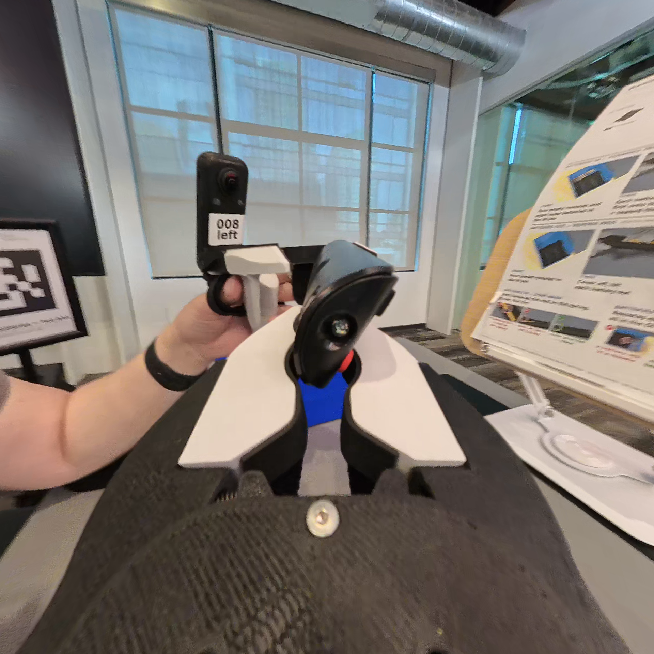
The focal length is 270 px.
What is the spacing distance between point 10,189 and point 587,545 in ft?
5.777

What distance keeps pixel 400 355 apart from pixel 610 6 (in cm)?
346.8

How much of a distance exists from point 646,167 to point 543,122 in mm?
4941

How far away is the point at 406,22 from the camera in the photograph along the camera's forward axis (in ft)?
6.858

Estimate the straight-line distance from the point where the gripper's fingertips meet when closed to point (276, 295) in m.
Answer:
0.074

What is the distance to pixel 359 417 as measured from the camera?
2.92 inches

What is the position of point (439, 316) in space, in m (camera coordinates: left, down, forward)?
(-1.454, -0.134, 3.544)

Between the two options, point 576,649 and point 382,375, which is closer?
point 576,649

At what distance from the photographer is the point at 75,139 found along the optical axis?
104.1 centimetres

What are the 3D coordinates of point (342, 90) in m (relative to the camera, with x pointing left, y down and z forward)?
(-0.155, -2.367, 2.745)

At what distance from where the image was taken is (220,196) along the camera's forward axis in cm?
25.5

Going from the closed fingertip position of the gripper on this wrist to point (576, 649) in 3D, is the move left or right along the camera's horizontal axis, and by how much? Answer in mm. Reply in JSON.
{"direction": "right", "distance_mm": 35}

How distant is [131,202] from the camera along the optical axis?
92.07 inches

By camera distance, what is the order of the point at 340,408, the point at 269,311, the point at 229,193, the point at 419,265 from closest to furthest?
the point at 269,311 → the point at 229,193 → the point at 340,408 → the point at 419,265

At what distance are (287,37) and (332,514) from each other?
3518 millimetres

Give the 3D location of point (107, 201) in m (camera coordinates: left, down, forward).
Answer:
(1.784, -1.024, 2.233)

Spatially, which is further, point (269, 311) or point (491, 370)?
point (491, 370)

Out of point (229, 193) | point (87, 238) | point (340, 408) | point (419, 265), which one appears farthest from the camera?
point (419, 265)

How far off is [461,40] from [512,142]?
6.242 ft

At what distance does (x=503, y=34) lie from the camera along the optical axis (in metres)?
2.338

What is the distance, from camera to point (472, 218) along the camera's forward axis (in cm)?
329.1

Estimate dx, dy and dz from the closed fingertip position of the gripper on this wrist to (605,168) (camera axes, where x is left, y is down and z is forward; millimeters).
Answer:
(-357, -196, 205)

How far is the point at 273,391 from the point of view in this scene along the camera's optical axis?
3.24 inches

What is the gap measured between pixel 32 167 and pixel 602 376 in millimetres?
1692

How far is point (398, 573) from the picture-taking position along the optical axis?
4.3 centimetres

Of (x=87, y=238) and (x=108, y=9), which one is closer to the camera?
(x=87, y=238)

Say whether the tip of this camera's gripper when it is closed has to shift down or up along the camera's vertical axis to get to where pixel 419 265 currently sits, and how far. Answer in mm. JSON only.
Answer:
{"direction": "up", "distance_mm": 776}
